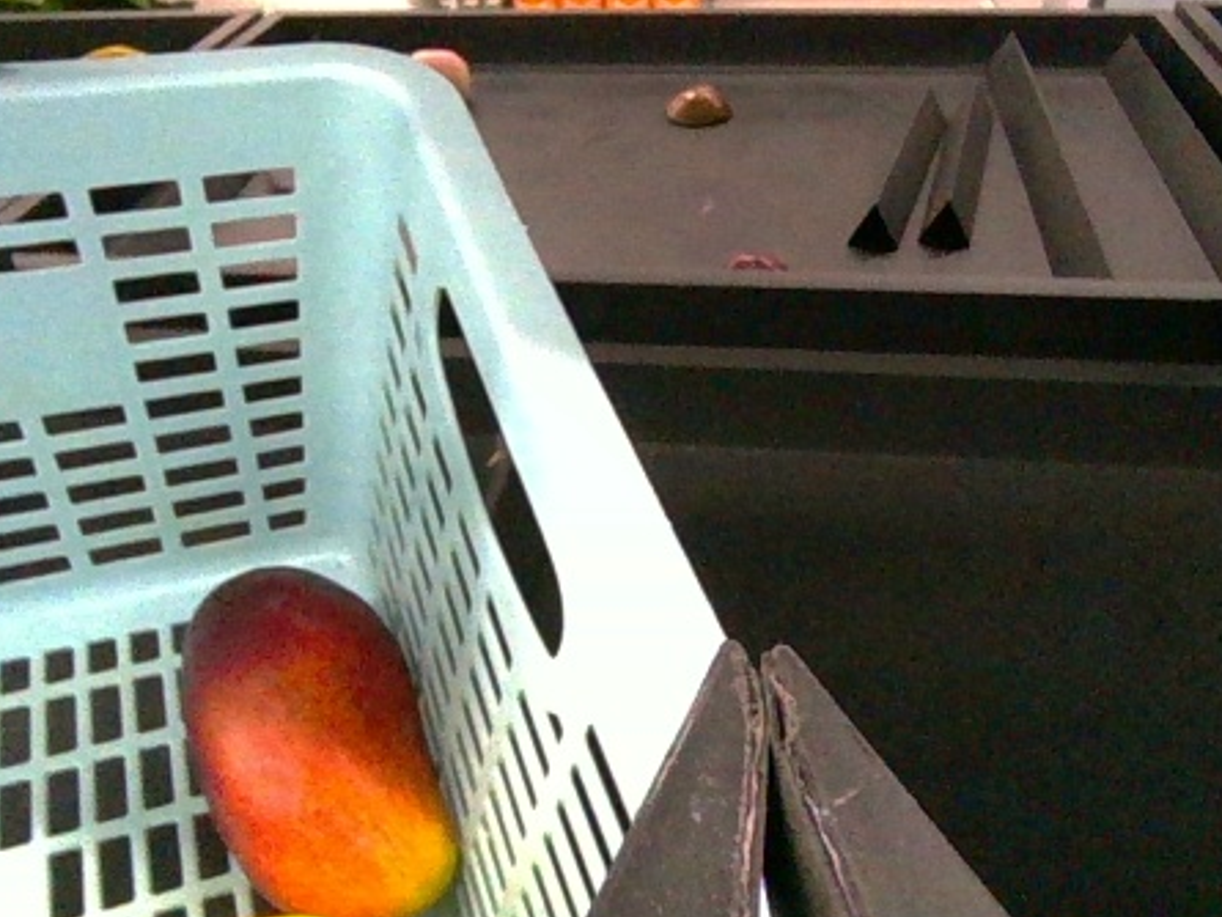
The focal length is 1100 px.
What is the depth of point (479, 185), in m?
0.281
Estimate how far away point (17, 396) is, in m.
0.335
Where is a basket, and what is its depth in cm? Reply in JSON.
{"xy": [111, 308], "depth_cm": 32.9}
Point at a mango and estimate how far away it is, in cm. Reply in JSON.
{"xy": [300, 706], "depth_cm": 31.1}
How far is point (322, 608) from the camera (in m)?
0.335
